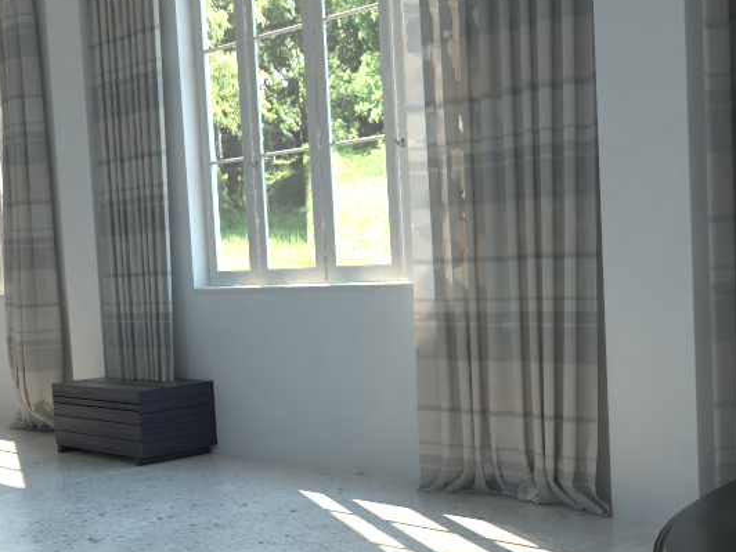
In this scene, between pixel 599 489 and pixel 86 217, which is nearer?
pixel 599 489

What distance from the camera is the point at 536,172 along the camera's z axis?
16.4 ft

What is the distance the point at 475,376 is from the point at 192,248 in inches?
87.2

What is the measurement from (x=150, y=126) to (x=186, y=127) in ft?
0.77

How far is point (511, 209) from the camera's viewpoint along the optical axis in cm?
505

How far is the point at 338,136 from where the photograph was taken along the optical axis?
239 inches

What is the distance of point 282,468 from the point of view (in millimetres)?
6166

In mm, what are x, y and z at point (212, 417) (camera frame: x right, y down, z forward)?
(-862, 781, 6724)

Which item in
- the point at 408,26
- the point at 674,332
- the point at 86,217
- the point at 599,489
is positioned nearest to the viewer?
the point at 674,332

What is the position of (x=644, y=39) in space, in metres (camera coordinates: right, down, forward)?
(0.98, -0.84, 4.56)

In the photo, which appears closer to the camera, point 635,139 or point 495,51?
point 635,139

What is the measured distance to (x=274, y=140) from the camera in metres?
6.40

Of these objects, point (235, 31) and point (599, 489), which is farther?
point (235, 31)

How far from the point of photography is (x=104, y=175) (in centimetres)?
718

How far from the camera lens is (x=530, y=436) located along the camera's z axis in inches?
200

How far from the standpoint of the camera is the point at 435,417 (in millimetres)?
5395

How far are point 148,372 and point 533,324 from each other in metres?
2.81

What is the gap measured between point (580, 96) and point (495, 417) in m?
1.35

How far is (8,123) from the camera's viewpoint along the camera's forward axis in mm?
7849

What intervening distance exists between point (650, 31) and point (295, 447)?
282 centimetres

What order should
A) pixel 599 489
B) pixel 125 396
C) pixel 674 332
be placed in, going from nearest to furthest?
pixel 674 332, pixel 599 489, pixel 125 396

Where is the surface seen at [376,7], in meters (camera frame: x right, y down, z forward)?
(0.04, -1.24, 5.82)

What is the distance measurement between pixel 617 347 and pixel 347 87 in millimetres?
2031
